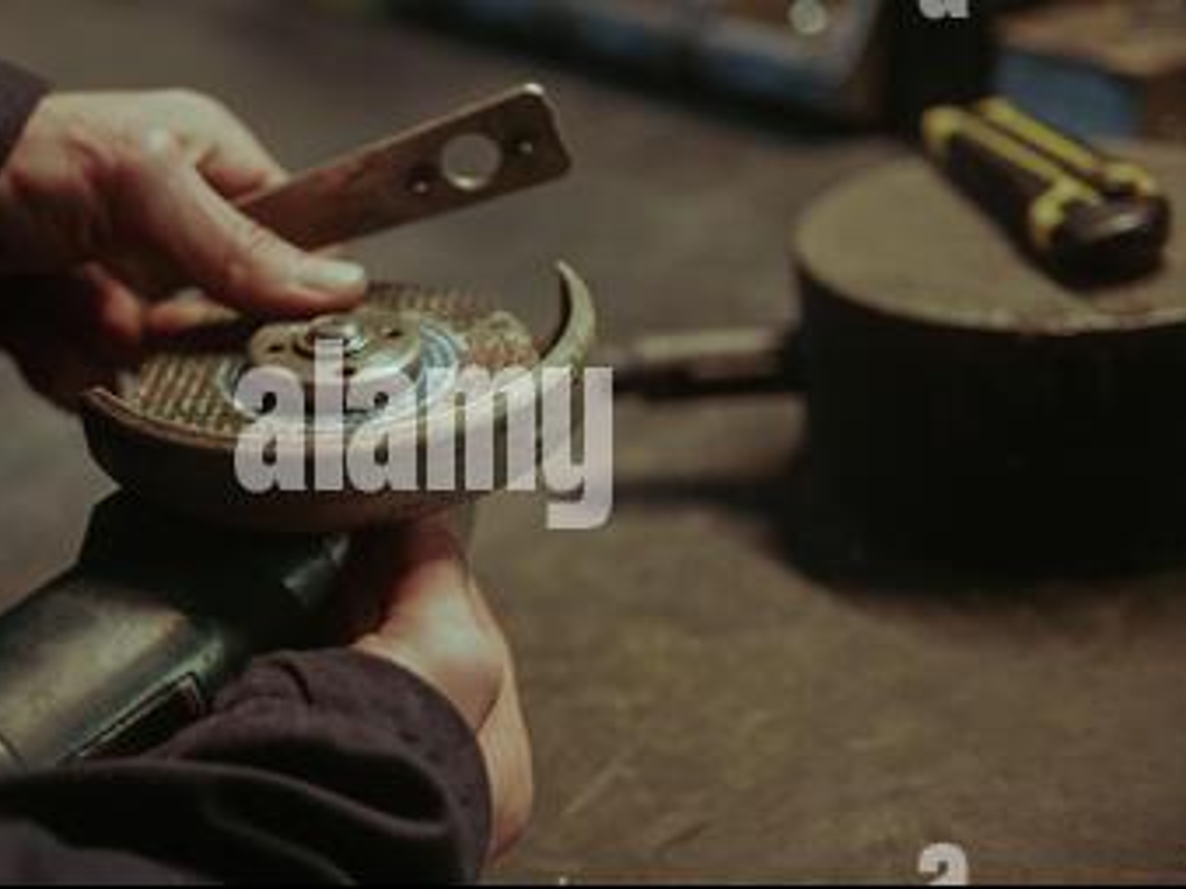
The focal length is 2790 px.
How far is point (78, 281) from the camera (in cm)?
88.5
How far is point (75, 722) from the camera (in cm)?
67.8
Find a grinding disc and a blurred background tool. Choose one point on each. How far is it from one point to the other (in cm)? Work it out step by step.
Grinding disc: at (383, 334), depth ≈ 73.8 cm
Blurred background tool: at (1051, 190), depth ≈ 88.7 cm
Difference in the image plane ≈ 21.7 cm
Depth difference = 88.7 - 73.8 = 14.9 cm
Straight-line distance = √(difference in the image plane² + depth difference²) = √(21.7² + 14.9²) = 26.3 cm
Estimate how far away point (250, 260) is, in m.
0.786
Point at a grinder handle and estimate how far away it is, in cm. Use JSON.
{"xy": [89, 656], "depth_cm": 68.6}
